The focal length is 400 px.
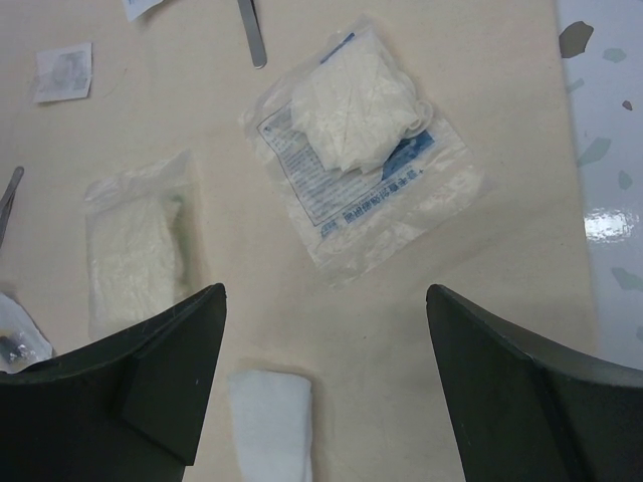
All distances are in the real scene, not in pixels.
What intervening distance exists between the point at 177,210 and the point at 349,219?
4.70 inches

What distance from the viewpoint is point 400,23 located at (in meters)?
0.223

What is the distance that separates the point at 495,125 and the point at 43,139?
0.364 metres

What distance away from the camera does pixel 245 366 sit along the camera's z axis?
238 mm

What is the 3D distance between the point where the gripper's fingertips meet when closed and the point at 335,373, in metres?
0.085

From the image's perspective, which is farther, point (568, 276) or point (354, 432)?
point (354, 432)

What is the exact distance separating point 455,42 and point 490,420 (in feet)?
0.635

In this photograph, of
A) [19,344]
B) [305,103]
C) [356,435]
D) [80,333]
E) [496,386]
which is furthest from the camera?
[19,344]

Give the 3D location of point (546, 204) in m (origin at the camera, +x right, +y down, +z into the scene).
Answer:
(0.103, -0.020, 0.186)

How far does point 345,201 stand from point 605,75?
0.456ft

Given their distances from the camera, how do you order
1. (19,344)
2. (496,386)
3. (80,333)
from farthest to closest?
1. (19,344)
2. (80,333)
3. (496,386)

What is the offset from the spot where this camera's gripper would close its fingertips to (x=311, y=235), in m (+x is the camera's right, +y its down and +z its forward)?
(-0.009, -0.025, 0.080)

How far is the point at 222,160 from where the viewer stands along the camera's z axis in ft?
0.858

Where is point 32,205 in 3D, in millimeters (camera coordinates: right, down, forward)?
(-257, -36, 337)

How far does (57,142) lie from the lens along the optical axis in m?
0.333

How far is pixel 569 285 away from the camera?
0.180 metres

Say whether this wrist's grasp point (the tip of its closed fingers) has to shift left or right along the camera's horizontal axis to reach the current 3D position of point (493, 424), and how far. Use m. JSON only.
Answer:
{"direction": "right", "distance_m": 0.039}

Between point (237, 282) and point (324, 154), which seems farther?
point (237, 282)

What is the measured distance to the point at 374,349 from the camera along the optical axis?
21.0 cm

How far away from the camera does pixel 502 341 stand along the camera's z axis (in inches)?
3.54

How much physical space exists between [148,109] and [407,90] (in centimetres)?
19.8

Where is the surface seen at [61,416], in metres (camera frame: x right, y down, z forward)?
(-0.040, 0.025, 0.058)

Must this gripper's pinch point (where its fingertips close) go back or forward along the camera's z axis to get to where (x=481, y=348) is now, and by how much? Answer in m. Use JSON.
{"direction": "back", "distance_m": 0.053}

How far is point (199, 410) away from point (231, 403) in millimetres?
119

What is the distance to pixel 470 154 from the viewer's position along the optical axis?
20.0cm

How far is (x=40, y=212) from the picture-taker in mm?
332

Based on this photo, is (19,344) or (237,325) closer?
(237,325)
